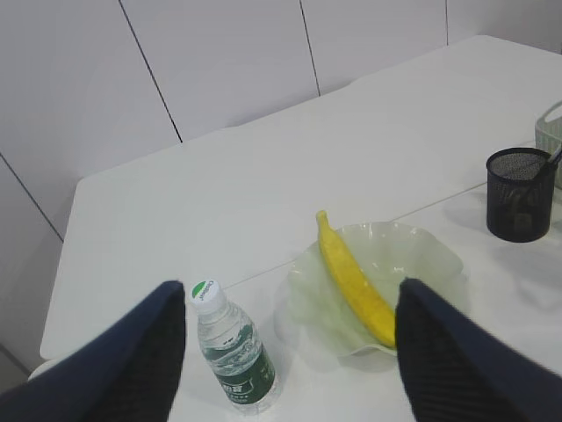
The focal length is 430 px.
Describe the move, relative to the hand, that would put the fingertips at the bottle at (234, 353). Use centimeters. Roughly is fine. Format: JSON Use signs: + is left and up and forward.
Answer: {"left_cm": 5, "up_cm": -22, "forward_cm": 24}
